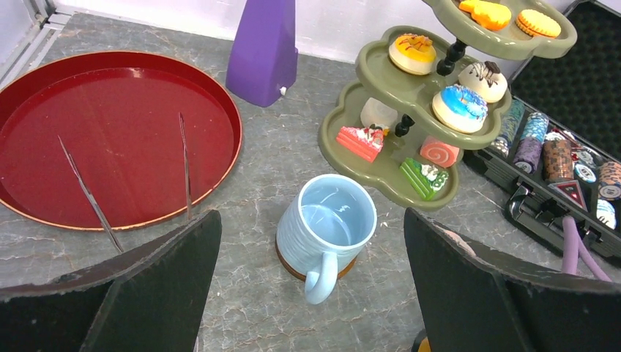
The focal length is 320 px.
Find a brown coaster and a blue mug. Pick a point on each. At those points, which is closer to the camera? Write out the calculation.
Brown coaster: at (294, 273), depth: about 37.4 cm
Blue mug: at (329, 220), depth: about 42.0 cm
Comparison: 37.4 < 42.0
Answer: brown coaster
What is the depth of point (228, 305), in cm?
34.8
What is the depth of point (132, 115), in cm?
45.5
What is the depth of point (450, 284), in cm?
9.8
